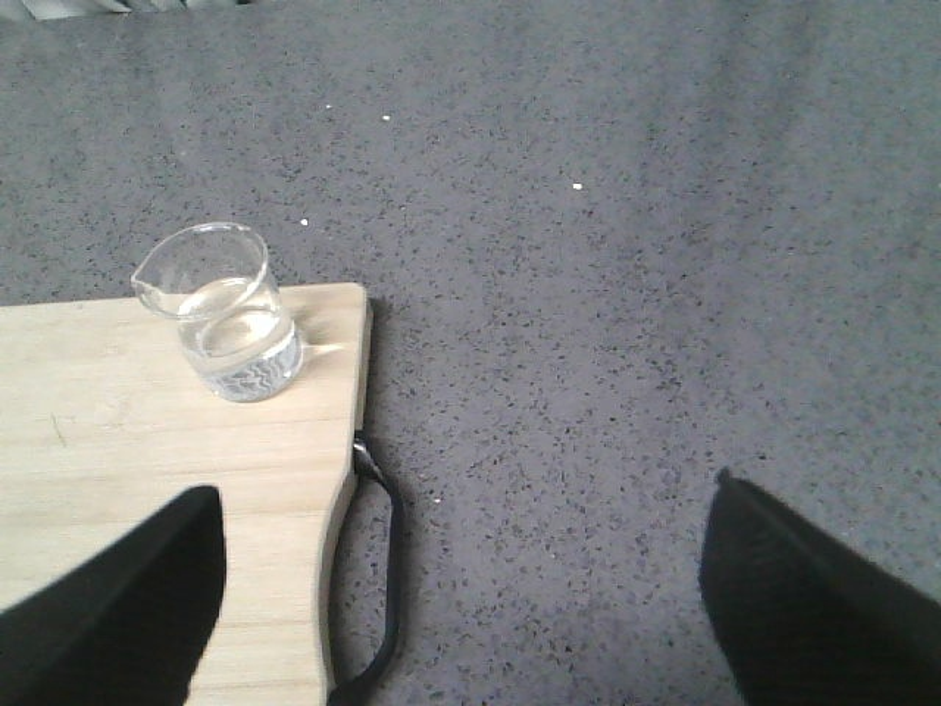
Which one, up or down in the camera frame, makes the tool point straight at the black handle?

down

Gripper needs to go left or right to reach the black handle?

left

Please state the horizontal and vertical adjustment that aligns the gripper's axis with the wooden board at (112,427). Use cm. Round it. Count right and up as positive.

[-15, -7]

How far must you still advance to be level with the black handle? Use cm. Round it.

8

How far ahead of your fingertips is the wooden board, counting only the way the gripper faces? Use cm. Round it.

17

